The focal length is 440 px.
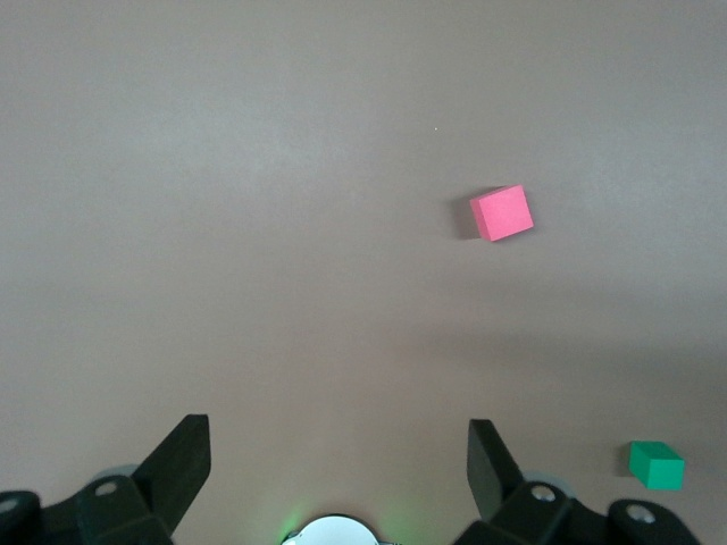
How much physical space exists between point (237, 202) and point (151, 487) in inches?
22.80

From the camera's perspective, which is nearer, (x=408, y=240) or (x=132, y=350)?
(x=408, y=240)

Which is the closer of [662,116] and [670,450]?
[662,116]

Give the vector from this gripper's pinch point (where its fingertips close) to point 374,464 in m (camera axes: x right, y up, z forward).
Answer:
(0.022, -0.243, 0.548)

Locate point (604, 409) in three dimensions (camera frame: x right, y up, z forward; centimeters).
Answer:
(37.2, -20.7, 68.3)

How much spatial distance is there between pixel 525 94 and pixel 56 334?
2.626 ft

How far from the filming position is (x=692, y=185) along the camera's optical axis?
0.624 metres

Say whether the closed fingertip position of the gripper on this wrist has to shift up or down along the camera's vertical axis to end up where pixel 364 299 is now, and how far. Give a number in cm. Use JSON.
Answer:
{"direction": "up", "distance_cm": 2.9}

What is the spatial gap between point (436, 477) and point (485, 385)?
0.573 feet

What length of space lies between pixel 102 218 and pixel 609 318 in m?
0.781

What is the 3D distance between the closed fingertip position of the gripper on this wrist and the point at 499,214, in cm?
48.0

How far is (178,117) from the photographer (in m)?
0.634

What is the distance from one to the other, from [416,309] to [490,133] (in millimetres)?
276

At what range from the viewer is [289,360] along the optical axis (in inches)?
27.11

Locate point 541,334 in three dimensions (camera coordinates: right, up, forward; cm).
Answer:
(26.5, -8.7, 66.8)

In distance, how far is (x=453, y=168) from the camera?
2.074 feet

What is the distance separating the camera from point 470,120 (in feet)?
2.036

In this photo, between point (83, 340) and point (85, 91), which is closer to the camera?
point (85, 91)

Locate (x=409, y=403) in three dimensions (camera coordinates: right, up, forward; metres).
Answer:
(0.067, -0.199, 0.693)

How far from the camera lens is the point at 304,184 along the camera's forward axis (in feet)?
2.111

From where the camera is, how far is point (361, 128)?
2.059 ft

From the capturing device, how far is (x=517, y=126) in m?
0.619

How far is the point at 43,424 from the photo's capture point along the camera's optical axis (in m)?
0.722

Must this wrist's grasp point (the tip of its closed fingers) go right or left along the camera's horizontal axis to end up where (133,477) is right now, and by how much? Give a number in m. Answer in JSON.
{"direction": "left", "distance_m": 0.051}

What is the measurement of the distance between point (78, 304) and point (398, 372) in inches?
20.16
